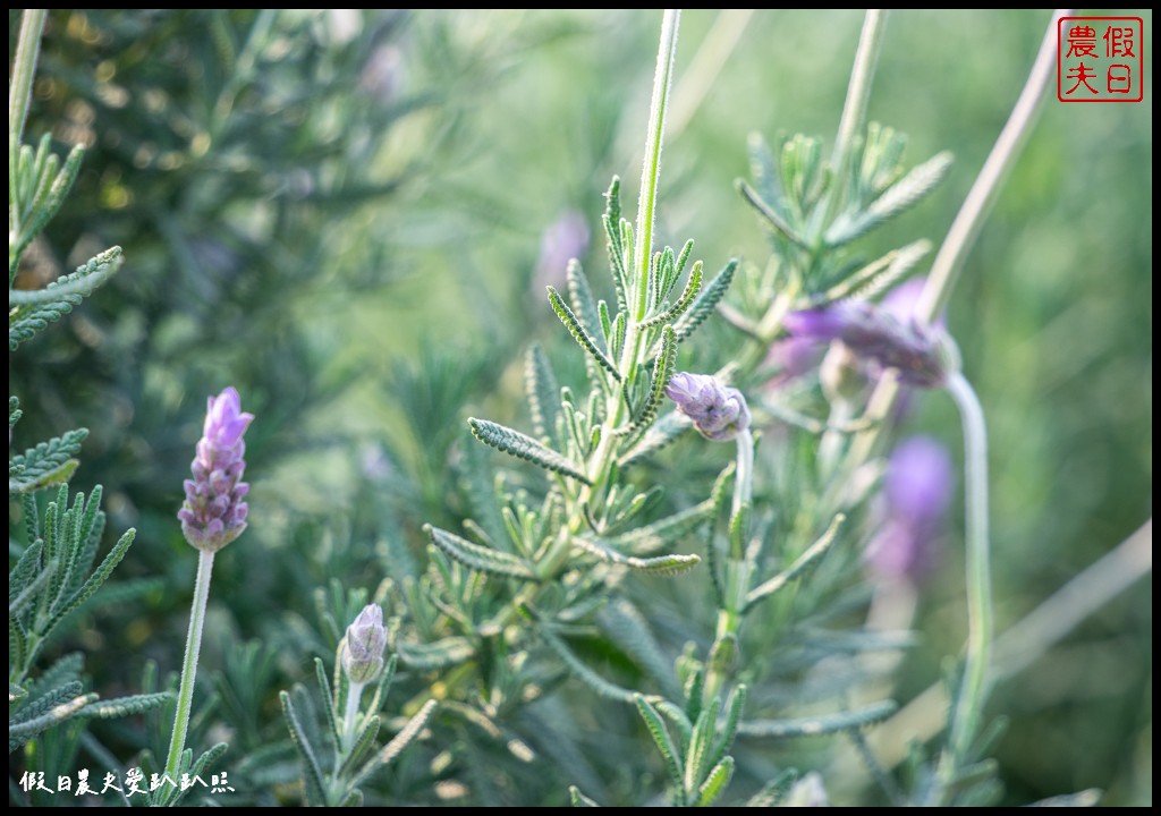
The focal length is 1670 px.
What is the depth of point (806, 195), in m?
0.311
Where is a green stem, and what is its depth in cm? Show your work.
Position in the image: (966, 229)
Edges: (848, 473), (1067, 9)
Span in pixels = sqrt((1067 - 848)**2 + (473 - 9)**2) = 513 px
Physical span ~ 10.0 cm
Distance from the camera = focal length * physical span / span in pixels = 1670 * 10.0 / 513 = 32.6 cm
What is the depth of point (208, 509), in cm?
26.2
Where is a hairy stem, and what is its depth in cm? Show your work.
Position in the image: (976, 581)
Edges: (941, 798), (966, 380)
Span in pixels = sqrt((966 - 941)**2 + (798 - 380)**2) = 419 px
Physical span ~ 8.1 cm
Distance from the camera = focal length * physical span / span in pixels = 1670 * 8.1 / 419 = 32.3 cm
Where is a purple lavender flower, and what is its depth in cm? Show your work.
Position in the image: (880, 339)
Edges: (790, 313), (957, 364)
Span in pixels = sqrt((957 - 790)**2 + (364 - 313)**2) = 175 px
Physical span ~ 3.3 cm
Distance from the camera = focal length * physical span / span in pixels = 1670 * 3.3 / 175 = 31.5 cm
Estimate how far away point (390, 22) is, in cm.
39.1
